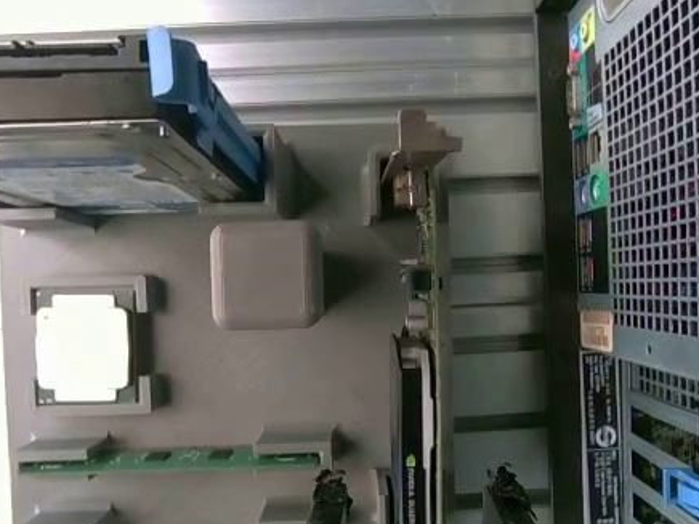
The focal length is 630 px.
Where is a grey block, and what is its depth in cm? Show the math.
Pixel: (266, 263)
Edges: (211, 277), (322, 274)
Apparent size = sqrt((322 - 211)^2 + (277 - 274)^2) = 111 px
Physical size ≈ 3.0 cm
Depth = focal length * physical size / apparent size = 630 * 3.0 / 111 = 17.0 cm
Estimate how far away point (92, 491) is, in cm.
30.8
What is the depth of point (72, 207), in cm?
27.5
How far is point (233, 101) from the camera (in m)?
0.311
